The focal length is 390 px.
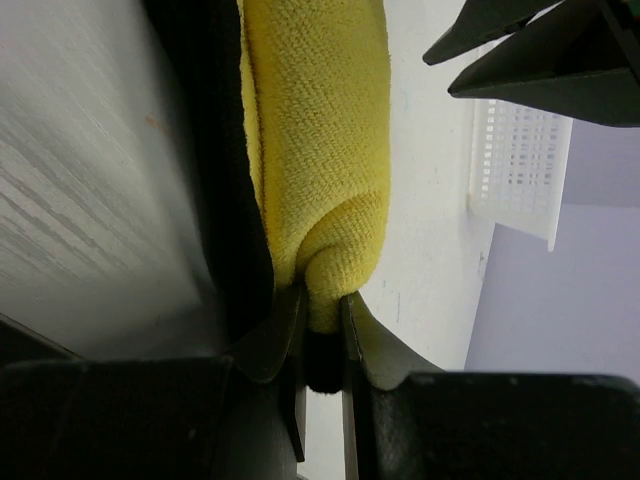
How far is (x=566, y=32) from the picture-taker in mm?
115

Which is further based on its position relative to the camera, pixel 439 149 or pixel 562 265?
pixel 562 265

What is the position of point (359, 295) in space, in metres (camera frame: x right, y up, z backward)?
(0.010, -0.016, -0.131)

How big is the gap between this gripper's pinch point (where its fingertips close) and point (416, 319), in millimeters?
232

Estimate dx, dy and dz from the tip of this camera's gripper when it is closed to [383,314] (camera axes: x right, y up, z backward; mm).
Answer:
(41, -31, -130)

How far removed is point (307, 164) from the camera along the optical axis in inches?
4.55

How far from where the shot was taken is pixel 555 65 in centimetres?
11.0

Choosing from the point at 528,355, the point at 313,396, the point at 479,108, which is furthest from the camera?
the point at 528,355

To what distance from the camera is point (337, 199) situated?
0.122 m

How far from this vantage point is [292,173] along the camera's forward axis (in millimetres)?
116

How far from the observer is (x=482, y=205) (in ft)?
1.664

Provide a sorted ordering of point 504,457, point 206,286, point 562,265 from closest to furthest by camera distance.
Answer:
point 504,457, point 206,286, point 562,265

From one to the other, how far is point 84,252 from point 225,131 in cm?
4.7

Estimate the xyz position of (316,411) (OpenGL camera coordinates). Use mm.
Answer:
(-6, -88, -208)

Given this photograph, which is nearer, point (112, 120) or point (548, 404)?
point (548, 404)

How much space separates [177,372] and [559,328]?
33.44 inches

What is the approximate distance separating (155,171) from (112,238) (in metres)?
0.021

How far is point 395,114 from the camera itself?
10.04 inches

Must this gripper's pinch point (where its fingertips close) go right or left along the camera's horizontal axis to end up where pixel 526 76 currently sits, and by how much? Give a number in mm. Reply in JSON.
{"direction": "right", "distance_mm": 62}

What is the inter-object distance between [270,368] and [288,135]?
2.64 inches

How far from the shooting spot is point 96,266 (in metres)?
0.094

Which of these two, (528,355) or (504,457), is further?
(528,355)

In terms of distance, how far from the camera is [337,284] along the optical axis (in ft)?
0.418

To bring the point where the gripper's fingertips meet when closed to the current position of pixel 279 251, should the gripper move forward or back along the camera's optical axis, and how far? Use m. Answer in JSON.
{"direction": "back", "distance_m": 0.025}

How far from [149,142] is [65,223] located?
0.030 meters

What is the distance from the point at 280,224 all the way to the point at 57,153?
0.059 m

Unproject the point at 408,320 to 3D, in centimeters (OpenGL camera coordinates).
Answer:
(6.9, -6.4, -33.7)
